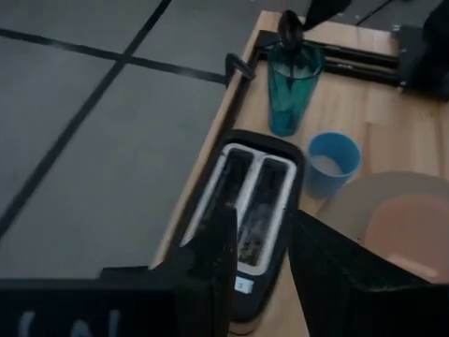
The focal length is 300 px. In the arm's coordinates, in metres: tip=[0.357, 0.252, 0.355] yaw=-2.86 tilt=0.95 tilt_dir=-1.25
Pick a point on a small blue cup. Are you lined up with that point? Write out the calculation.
Small blue cup: at (332, 145)
Spot straight below the gripper: (263, 318)
Offset right in the picture ≈ 0.120 m
Offset up in the picture ≈ 0.258 m
Picture right, in the arm's axes = (cos(yaw), sin(yaw)) = (cos(-2.86), sin(-2.86)) = (-0.961, -0.278)
Picture up, in the arm's axes = (-sin(yaw), cos(yaw)) = (0.278, -0.961)
Move = offset right · picture right + offset up · picture up = 0.120 · (-0.961, -0.278) + 0.258 · (0.278, -0.961) = (-0.044, -0.281) m
Goal = tip + move = (0.357, 0.252) + (-0.044, -0.281) = (0.313, -0.029) m
Length of the move = √((-0.044)² + (-0.281)²) = 0.284 m
Lined up (within 0.02 m)? 0.284 ≥ 0.02, so no
